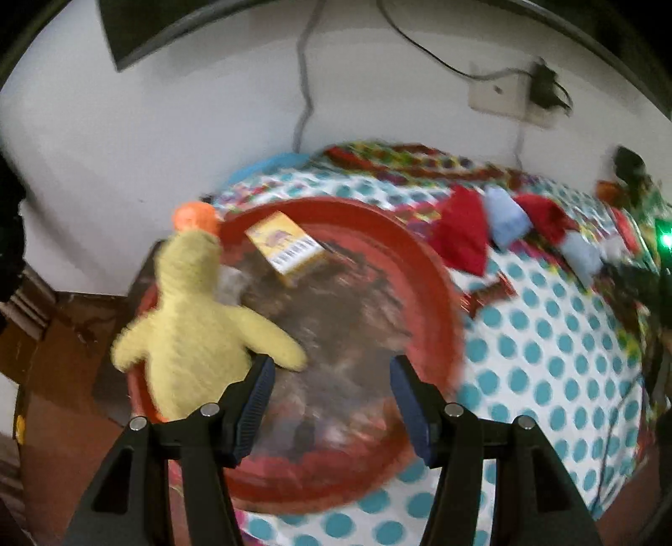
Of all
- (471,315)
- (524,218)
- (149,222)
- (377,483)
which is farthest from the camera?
(149,222)

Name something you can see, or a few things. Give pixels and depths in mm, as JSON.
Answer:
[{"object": "small yellow box", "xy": [288, 248], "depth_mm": 263}, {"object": "yellow knitted duck", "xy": [198, 319], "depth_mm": 179}, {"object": "spotted cloth", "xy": [542, 361], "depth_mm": 182}, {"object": "round red tray", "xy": [424, 269], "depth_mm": 236}]

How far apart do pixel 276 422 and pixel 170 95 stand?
526 mm

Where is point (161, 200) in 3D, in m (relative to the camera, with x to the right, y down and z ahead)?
(-0.416, -0.218, 0.505)

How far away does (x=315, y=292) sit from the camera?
0.264m

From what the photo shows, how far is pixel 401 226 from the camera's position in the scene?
0.825ft

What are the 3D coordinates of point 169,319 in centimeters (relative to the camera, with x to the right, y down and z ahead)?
(-12.6, 2.4, 17.1)

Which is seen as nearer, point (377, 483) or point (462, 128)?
point (377, 483)

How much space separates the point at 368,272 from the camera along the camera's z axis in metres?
0.269

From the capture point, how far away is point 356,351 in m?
0.222

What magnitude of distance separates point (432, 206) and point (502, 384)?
24.2 centimetres

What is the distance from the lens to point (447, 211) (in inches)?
9.89

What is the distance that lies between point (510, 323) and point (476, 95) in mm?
334

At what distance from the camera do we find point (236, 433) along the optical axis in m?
0.067

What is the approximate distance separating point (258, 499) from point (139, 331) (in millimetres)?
178

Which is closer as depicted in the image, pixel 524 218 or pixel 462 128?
pixel 524 218

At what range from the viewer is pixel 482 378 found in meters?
0.188

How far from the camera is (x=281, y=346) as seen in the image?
0.211 meters
